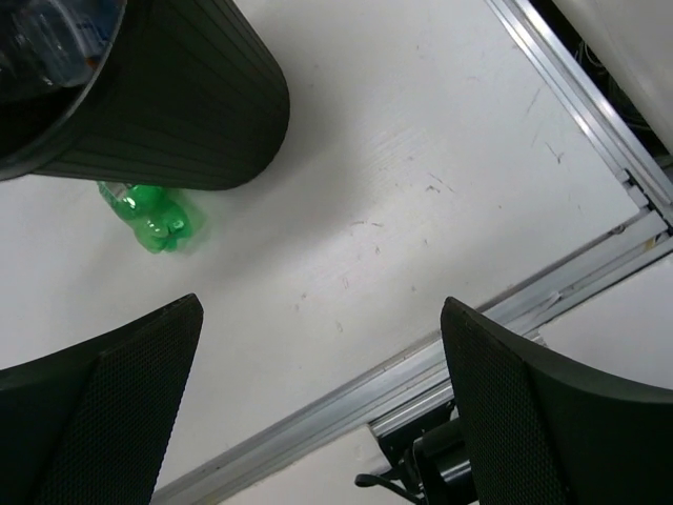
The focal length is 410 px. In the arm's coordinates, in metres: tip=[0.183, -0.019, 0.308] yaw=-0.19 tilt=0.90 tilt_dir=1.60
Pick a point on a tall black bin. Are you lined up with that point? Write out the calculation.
Tall black bin: at (183, 107)
Spot straight below the gripper: (403, 269)
Gap right in the picture ≈ -0.132 m
Gap up in the picture ≈ 0.117 m
Picture right, in the arm's axes = (cos(yaw), sin(yaw)) = (cos(-0.19), sin(-0.19)) = (0.982, -0.189)
Picture up, in the arm's axes = (-sin(yaw), cos(yaw)) = (0.189, 0.982)
Move = gap right × picture right + gap up × picture up = -0.132 × (0.982, -0.189) + 0.117 × (0.189, 0.982) = (-0.108, 0.140) m
New position = tip + move = (0.183, -0.019) + (-0.108, 0.140) = (0.075, 0.121) m
Length of the move = √((-0.108)² + 0.140²) = 0.177 m
Lined up (within 0.02 m)? 0.177 ≥ 0.02, so no
